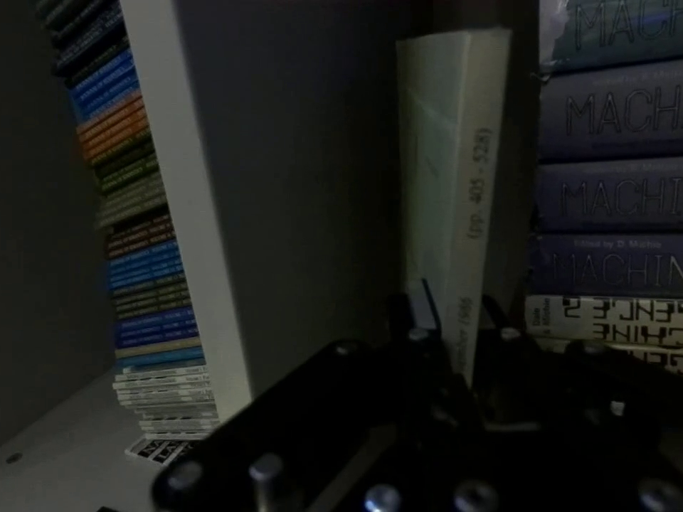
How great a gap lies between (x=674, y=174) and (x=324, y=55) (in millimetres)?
180

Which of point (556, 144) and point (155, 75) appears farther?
point (556, 144)

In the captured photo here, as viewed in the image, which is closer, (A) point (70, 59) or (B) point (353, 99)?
(B) point (353, 99)

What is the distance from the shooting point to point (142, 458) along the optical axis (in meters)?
0.488

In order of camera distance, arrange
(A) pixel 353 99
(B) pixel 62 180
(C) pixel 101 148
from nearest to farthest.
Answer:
1. (A) pixel 353 99
2. (C) pixel 101 148
3. (B) pixel 62 180

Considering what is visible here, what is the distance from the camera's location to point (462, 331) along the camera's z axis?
0.130 meters

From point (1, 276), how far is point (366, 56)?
465 millimetres

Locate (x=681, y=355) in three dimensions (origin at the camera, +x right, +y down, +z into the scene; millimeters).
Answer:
(185, 54, 264)

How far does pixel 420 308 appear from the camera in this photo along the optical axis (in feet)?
0.466

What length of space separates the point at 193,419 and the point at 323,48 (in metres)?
0.365

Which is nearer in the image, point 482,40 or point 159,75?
point 482,40

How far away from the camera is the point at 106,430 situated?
21.14 inches

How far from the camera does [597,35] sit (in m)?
0.221

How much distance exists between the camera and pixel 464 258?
0.397 ft

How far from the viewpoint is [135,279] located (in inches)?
16.54

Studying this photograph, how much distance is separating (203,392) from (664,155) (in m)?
0.368

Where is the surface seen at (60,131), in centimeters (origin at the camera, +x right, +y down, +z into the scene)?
(-32.3, -14.3, 56.4)

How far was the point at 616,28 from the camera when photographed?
0.712ft

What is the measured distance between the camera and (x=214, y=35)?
0.174 metres

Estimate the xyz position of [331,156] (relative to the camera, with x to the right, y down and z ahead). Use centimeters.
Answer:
(-0.5, -5.4, 26.3)

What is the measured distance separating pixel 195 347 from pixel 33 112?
34.4cm

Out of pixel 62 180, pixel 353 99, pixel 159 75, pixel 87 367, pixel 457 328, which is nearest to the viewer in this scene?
pixel 457 328

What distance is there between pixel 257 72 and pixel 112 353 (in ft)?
1.865
